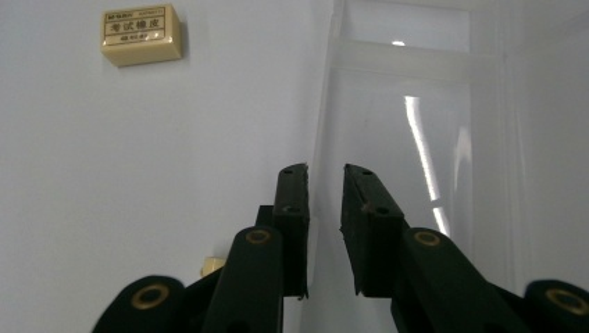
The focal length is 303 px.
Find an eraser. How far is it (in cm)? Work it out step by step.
Location: (141, 33)
Endpoints: (100, 40), (179, 30)
Apparent size = sqrt((179 - 100)^2 + (40 - 30)^2) = 80 px
Real size ≈ 3.4 cm
Depth = focal length * real size / apparent size = 303 * 3.4 / 80 = 12.9 cm
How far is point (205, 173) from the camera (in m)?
0.131
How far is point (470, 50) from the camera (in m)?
0.144
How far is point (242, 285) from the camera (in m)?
0.056
